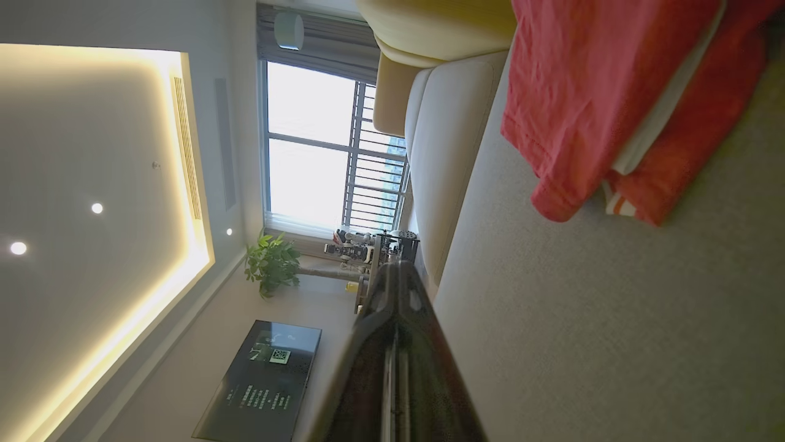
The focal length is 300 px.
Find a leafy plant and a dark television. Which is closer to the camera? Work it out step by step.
Leafy plant: pixel (271, 258), depth: about 369.2 cm
Dark television: pixel (252, 410), depth: about 251.8 cm
Depths: 251.8 < 369.2
Closer: dark television
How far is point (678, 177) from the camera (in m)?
0.124
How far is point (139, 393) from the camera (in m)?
2.579
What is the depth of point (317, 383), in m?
2.851
